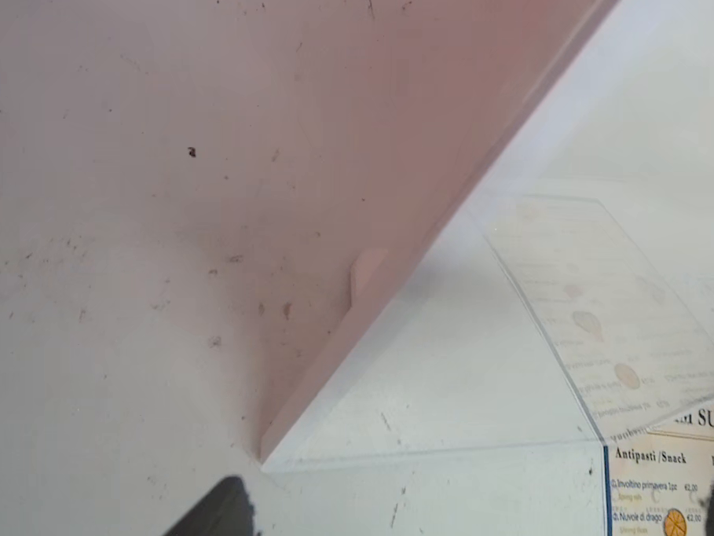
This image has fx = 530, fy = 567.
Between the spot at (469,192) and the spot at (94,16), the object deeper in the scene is the spot at (94,16).
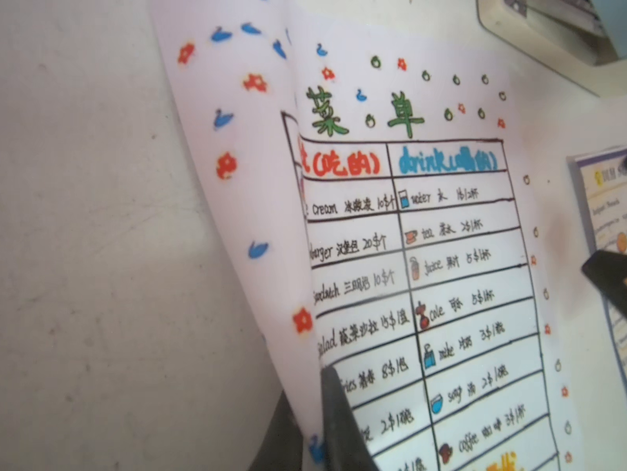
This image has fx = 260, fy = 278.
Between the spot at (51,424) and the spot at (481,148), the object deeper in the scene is the spot at (481,148).
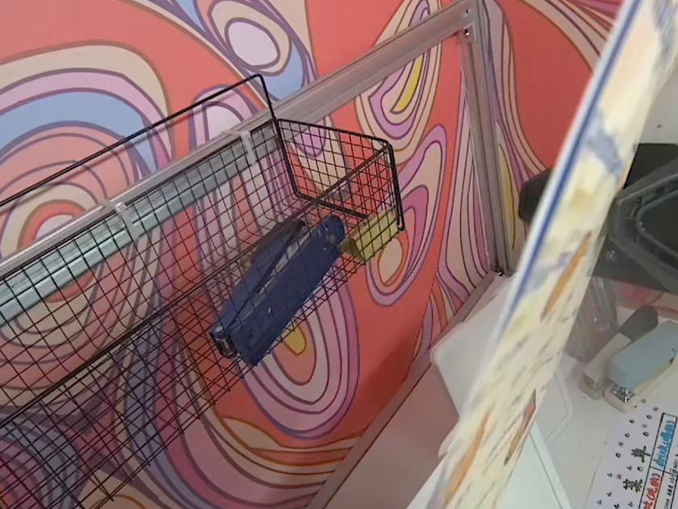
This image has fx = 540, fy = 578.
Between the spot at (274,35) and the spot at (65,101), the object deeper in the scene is the spot at (274,35).
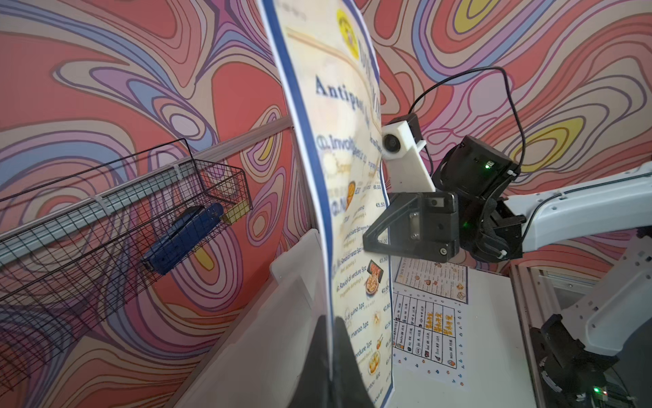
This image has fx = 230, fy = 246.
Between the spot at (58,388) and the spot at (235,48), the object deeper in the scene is the spot at (235,48).
